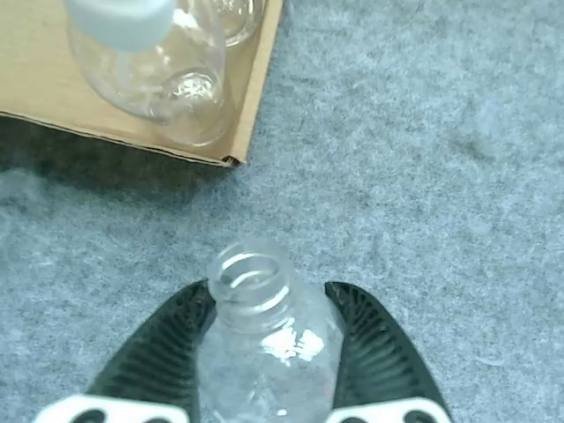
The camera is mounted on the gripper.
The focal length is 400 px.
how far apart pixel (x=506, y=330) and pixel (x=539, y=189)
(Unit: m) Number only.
0.077
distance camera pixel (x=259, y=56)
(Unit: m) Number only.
0.153
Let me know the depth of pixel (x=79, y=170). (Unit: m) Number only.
0.188
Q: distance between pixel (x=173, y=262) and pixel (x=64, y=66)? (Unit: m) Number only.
0.103
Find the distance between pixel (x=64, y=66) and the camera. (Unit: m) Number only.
0.183
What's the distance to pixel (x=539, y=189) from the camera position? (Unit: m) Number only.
0.212
